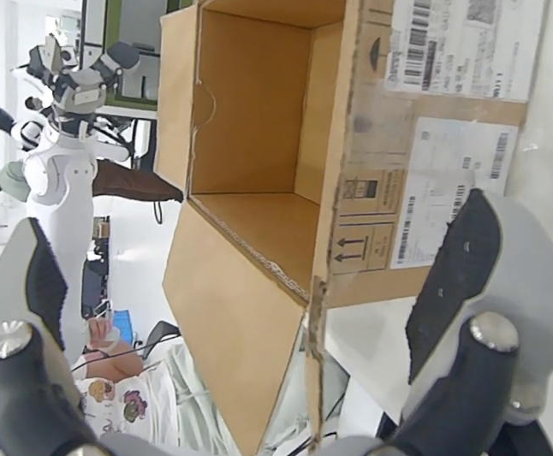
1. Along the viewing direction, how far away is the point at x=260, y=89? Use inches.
20.0 inches.
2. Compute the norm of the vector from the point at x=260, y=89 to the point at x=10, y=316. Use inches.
18.4 inches.
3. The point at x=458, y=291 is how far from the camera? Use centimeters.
9.0 centimeters.
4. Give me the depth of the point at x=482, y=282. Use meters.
0.084 meters.
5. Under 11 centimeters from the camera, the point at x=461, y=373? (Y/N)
Y.
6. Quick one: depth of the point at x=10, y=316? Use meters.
0.085 meters.
